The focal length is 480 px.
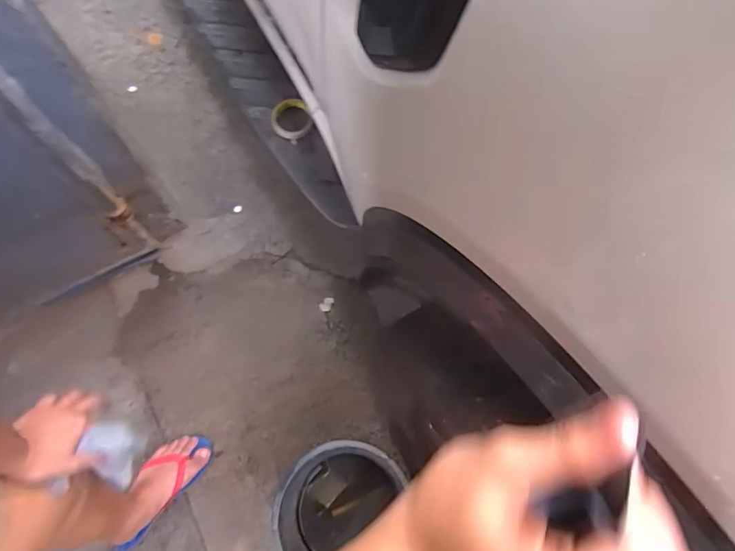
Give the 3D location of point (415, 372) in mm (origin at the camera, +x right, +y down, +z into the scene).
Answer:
(121, 245, 1208)

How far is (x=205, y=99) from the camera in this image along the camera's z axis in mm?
1507

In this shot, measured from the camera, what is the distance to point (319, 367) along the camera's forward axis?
1.229 m

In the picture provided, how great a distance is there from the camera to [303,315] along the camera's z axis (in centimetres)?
129.2

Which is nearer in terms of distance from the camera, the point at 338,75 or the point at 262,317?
the point at 338,75

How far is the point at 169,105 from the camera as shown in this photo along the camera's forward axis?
1500 millimetres

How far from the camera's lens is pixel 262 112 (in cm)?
104.1

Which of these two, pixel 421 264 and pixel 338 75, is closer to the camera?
pixel 338 75

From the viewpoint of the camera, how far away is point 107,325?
4.115 feet

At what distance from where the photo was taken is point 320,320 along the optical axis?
1283 mm

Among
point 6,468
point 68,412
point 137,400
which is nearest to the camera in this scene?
point 6,468

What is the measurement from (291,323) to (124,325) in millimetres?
429

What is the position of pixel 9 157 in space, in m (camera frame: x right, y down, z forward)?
(-0.616, -0.202, 0.836)

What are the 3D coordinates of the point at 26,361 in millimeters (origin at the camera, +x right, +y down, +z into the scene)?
(-811, 205, 1156)

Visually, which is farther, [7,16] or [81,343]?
[81,343]

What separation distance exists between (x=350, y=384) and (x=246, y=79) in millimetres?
756

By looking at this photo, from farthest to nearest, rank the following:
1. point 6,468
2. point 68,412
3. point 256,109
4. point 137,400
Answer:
point 137,400
point 256,109
point 68,412
point 6,468

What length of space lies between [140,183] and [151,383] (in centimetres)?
49.1

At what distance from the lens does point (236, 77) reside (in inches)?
42.33

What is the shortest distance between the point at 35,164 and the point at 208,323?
0.552 meters

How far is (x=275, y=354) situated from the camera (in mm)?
1250

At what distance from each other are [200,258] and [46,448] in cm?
75.3

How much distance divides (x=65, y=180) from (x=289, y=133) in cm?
44.9
